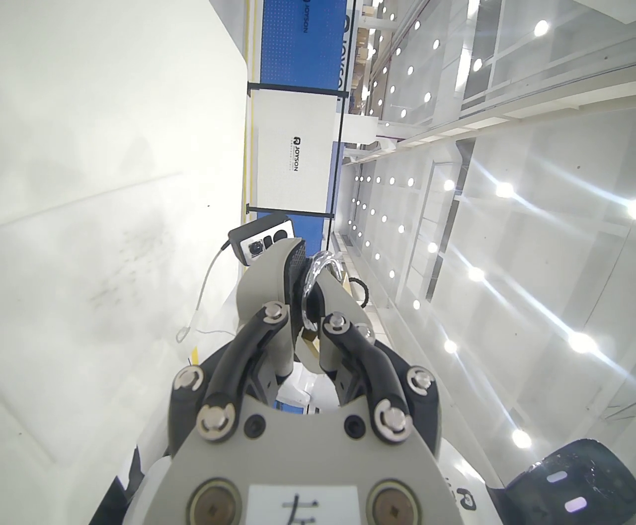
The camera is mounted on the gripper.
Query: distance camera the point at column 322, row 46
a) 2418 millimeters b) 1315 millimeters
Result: a
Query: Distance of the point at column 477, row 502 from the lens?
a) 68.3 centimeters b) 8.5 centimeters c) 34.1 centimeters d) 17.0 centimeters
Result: c
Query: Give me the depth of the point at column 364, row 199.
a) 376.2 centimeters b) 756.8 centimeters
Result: b
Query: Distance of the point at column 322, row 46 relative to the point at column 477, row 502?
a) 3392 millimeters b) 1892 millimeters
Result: a
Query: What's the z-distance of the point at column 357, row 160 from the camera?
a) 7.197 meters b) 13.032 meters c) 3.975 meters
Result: a
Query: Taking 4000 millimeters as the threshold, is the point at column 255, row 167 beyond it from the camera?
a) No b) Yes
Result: a
